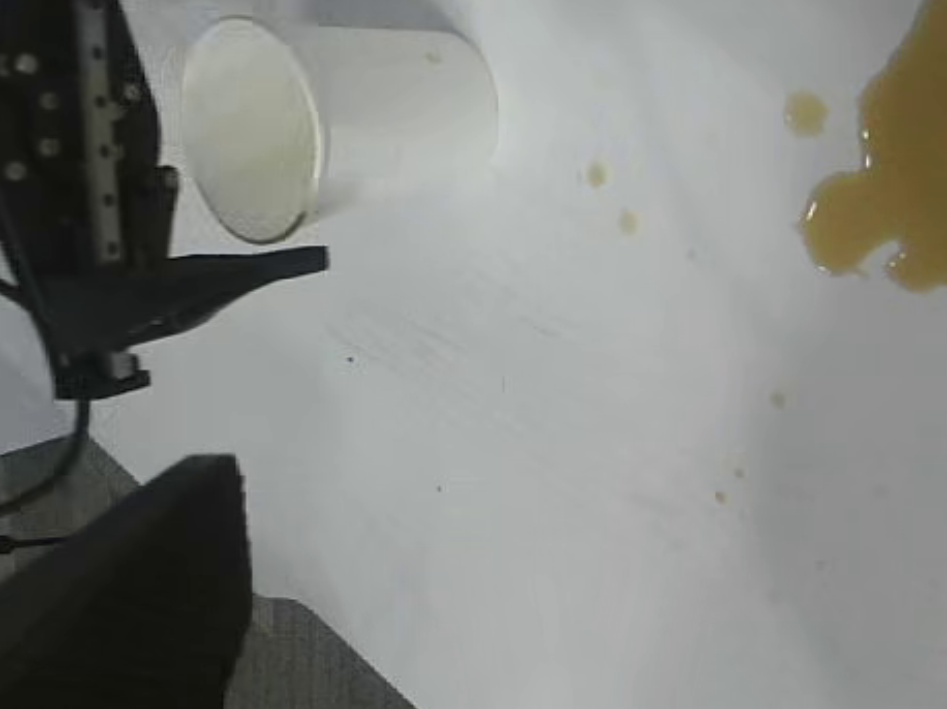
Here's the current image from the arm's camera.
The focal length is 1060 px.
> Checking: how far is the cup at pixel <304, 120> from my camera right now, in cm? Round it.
approximately 29 centimeters
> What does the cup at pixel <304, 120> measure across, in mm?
approximately 53 millimeters
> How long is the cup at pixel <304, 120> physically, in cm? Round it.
approximately 10 centimeters
